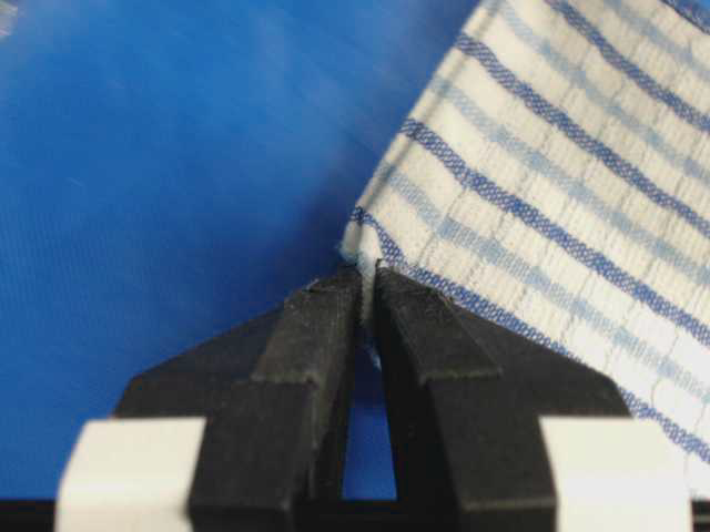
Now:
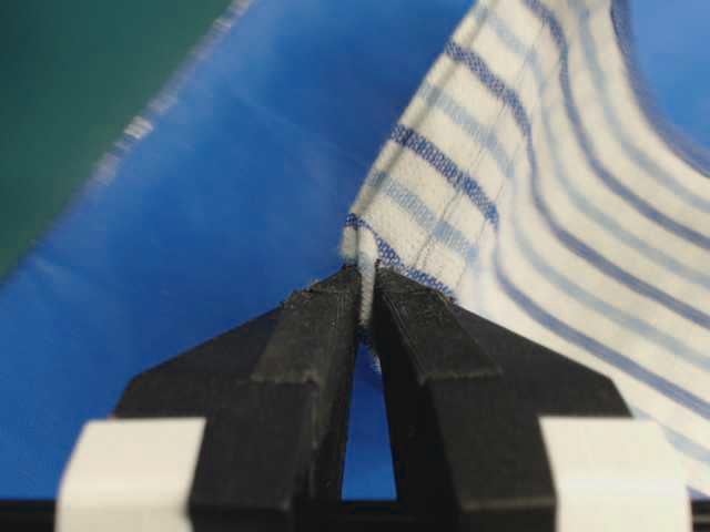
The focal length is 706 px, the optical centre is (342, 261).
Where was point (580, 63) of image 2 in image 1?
out of view
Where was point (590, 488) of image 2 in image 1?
on the gripper
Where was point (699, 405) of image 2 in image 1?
out of view
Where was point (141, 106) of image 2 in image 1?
out of view
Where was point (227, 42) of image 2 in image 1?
out of view
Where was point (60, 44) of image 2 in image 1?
out of view
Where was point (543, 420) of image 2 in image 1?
on the gripper
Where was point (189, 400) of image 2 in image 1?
on the gripper
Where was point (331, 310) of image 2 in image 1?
on the gripper
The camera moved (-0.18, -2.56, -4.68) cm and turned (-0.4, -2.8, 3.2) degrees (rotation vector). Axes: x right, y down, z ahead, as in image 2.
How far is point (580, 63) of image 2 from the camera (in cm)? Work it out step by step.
Same point in image 1: out of view, so can't triangulate
Estimated depth: about 23.1 cm
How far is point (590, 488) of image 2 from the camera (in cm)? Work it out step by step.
Same point in image 1: it moves with the camera, so can't triangulate
Estimated depth: about 7.0 cm
